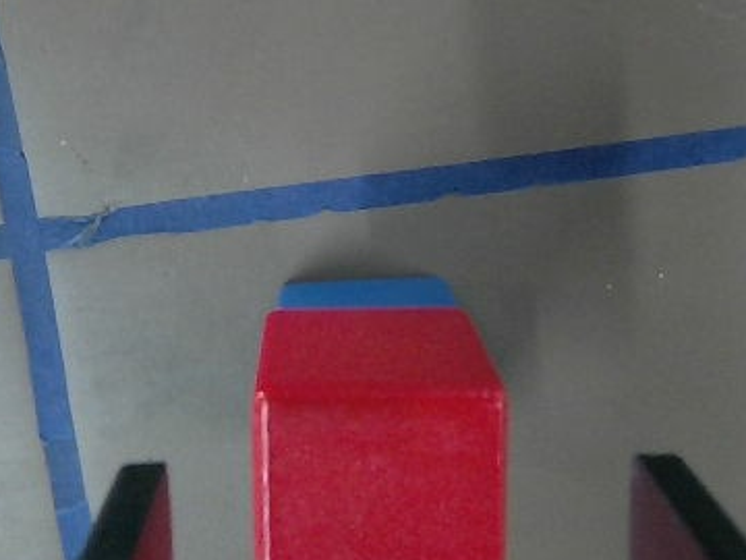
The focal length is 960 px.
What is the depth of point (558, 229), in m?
0.276
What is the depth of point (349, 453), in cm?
18.5
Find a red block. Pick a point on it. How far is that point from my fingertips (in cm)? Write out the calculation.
Where the fingertips would meet: pixel (398, 503), depth ~ 16.0 cm
Red block: pixel (378, 417), depth ~ 18.4 cm
Ahead = object depth - fingertip depth = 18.4 - 16.0 = 2.4 cm
Right of the fingertips ~ -0.2 cm
Down from the fingertips ~ -0.7 cm
Straight-line distance = sqrt(ahead**2 + right**2 + down**2) = sqrt(2.4**2 + (-0.2)**2 + (-0.7)**2) = 2.5 cm
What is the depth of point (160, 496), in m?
0.139
